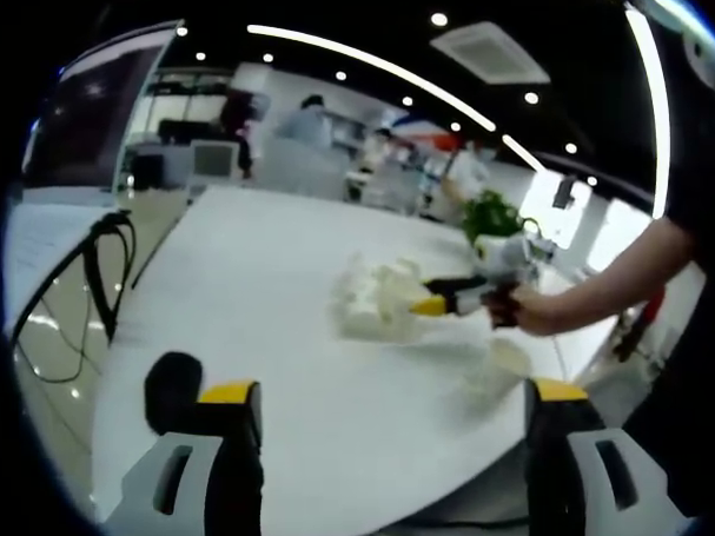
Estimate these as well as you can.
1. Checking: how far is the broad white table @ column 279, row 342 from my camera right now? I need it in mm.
roughly 314 mm
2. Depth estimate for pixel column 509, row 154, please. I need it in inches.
roughly 205.2 in
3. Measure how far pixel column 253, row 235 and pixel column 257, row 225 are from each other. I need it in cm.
roughly 7.7 cm
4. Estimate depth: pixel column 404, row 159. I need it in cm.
roughly 493.8 cm
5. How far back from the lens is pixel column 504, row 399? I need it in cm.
roughly 29.7 cm
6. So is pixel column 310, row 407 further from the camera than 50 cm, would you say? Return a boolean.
false
